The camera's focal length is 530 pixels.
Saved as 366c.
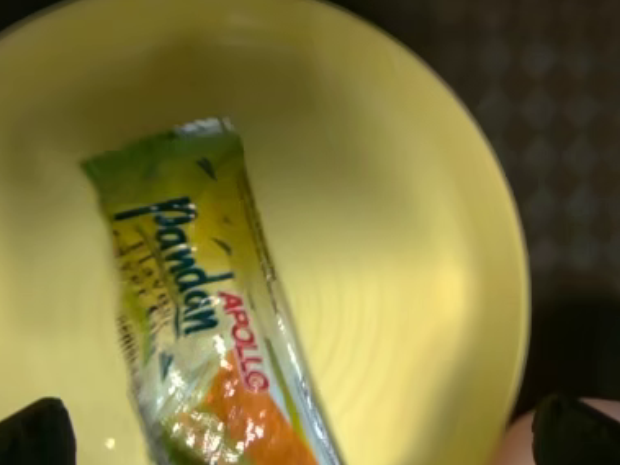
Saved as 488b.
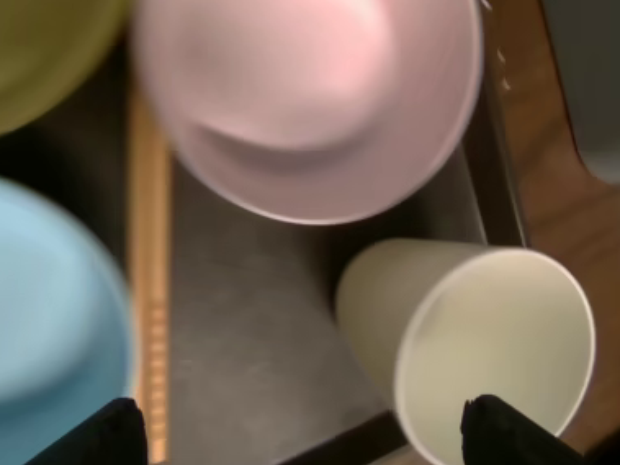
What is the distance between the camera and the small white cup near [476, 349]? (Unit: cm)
About 20.9 cm.
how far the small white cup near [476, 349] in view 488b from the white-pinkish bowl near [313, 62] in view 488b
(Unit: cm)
About 13.4 cm.
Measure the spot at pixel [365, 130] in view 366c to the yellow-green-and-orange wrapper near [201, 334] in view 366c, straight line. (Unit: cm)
About 7.8 cm.
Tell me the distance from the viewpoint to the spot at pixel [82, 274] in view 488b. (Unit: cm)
About 20.5 cm.
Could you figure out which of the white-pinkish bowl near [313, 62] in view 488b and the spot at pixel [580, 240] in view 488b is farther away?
The spot at pixel [580, 240] in view 488b.
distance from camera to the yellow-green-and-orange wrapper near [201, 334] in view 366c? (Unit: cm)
About 15.3 cm.
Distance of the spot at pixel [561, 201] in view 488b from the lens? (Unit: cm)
About 27.3 cm.
